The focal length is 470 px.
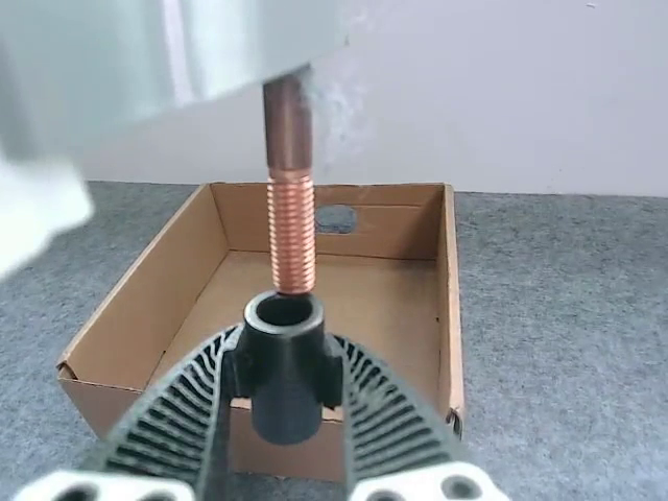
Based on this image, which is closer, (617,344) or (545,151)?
(617,344)

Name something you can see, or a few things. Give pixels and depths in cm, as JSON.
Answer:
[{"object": "sleeve", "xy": [283, 364], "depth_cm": 10.6}]

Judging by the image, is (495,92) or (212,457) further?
(495,92)

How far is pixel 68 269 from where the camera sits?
389mm

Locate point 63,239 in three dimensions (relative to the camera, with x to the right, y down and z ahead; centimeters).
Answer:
(-25.2, -1.0, 43.0)

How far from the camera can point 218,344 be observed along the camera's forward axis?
115 mm

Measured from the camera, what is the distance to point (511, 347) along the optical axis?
296 mm

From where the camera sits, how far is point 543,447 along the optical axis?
0.239 meters

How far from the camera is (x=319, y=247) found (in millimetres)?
389

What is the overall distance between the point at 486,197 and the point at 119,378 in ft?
1.145

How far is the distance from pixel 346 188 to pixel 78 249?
245mm

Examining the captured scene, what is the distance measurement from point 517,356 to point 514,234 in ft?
0.466

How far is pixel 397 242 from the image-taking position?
36.9cm

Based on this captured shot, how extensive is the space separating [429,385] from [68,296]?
27.6cm

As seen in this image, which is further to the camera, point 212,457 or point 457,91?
point 457,91

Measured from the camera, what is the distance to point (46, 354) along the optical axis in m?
0.314

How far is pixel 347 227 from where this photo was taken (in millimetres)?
403

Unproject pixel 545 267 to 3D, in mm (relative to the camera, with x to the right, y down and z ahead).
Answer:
(156, 13, 361)
